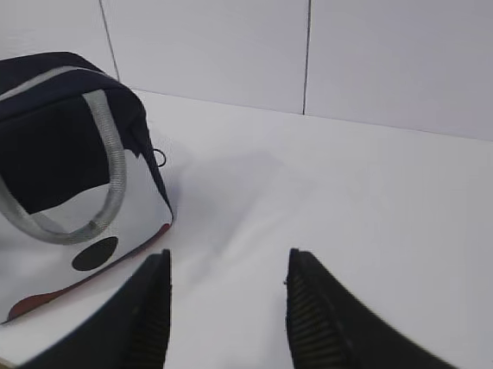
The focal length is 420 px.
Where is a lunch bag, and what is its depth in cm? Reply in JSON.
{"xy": [47, 163], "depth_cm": 38.0}
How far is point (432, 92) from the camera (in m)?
0.646
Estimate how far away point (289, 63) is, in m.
0.715
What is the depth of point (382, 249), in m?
0.491
